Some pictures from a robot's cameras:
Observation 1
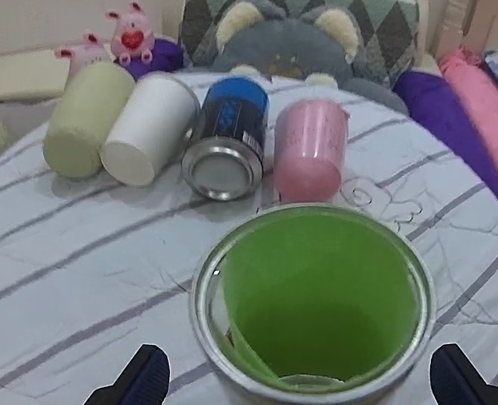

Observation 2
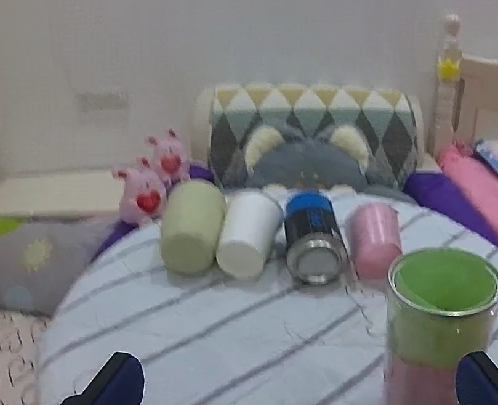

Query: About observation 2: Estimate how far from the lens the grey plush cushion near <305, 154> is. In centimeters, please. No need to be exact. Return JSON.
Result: {"estimate_cm": 104}
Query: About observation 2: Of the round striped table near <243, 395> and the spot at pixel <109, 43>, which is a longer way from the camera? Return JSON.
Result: {"estimate": "spot at pixel <109, 43>"}
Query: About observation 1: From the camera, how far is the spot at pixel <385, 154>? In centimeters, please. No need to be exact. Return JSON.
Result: {"estimate_cm": 37}
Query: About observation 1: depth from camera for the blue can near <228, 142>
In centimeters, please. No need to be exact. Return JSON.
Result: {"estimate_cm": 28}
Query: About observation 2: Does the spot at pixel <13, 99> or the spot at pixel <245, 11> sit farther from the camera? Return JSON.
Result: {"estimate": "spot at pixel <13, 99>"}
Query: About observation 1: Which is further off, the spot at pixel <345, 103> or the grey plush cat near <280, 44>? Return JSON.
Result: {"estimate": "grey plush cat near <280, 44>"}
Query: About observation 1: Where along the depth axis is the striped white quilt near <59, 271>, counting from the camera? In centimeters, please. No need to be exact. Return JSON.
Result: {"estimate_cm": 25}
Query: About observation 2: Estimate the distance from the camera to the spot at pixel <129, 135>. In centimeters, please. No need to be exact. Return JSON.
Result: {"estimate_cm": 146}
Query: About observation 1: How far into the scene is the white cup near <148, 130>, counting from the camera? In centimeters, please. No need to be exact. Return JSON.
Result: {"estimate_cm": 30}
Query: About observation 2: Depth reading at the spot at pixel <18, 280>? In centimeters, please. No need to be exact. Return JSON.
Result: {"estimate_cm": 99}
